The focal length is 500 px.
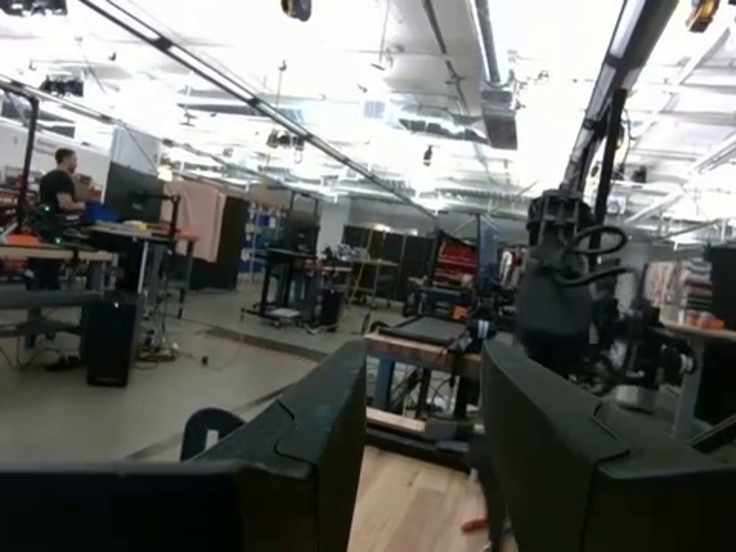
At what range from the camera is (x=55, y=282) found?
3.624 metres

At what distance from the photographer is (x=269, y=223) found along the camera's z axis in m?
6.162

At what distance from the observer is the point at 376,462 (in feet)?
2.438

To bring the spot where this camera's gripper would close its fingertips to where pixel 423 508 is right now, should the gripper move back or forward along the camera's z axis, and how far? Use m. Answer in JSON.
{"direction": "forward", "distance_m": 0.514}

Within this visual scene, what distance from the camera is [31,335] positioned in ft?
11.864

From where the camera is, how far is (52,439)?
2520mm

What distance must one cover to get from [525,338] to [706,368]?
4.147m

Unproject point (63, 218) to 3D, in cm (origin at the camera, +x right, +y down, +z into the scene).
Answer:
(-222.4, -42.0, 368.4)

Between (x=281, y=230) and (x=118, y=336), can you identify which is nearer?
(x=118, y=336)

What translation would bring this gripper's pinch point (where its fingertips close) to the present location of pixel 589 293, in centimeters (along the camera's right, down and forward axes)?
(17.5, -0.5, 30.6)

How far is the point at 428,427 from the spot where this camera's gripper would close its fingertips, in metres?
0.370

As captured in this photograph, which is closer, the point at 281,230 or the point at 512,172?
the point at 512,172

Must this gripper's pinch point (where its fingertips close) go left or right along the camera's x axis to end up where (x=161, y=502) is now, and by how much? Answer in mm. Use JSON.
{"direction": "left", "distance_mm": 28}

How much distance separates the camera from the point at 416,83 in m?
5.011

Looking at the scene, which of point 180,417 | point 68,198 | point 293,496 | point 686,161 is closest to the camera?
point 293,496

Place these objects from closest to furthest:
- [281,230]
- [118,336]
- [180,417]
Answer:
1. [180,417]
2. [118,336]
3. [281,230]

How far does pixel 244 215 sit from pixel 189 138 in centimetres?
106.7

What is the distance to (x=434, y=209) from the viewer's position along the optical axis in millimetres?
5857

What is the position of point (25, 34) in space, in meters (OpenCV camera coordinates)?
(-3.308, -2.334, 4.878)

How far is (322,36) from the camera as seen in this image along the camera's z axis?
14.391ft

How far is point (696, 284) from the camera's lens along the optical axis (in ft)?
12.837

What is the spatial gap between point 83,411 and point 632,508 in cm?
341.1

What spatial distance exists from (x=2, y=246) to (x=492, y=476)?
349.9 centimetres

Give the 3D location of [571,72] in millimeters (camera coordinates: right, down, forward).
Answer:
(1752, -1750, 4217)

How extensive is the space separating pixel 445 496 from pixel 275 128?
18.747 ft

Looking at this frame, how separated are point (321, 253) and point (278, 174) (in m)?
1.077

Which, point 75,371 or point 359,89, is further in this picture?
point 359,89
